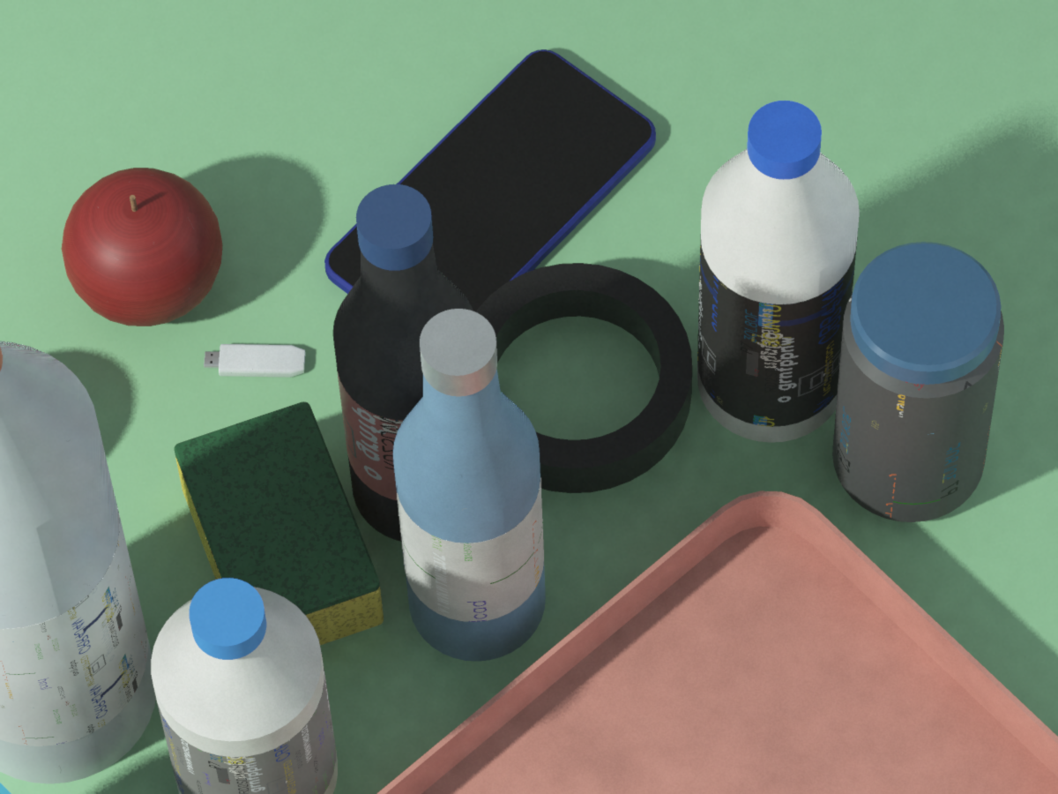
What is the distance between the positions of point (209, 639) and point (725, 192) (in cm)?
28.8

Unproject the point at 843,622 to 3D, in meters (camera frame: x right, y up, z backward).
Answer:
(0.137, -0.098, -1.887)

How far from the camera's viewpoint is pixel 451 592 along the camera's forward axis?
182.8cm

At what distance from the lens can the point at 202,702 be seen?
1.75 metres

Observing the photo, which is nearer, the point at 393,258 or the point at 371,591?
the point at 393,258

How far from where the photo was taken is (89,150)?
2.01 metres

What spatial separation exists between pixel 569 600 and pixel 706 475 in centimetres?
8.6

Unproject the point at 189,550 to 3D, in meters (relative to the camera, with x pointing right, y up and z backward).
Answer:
(-0.150, -0.067, -1.914)

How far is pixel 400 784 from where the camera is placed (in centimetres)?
182.7

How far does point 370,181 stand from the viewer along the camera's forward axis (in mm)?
2003

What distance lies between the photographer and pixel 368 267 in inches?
68.54

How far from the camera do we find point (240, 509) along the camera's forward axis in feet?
6.16

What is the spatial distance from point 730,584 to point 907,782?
0.12 m

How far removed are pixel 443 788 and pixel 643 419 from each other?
189 mm

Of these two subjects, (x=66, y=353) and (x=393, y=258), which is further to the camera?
(x=66, y=353)

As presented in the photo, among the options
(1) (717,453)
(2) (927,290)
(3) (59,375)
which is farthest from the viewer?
(1) (717,453)

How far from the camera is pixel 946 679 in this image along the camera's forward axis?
187.3 cm
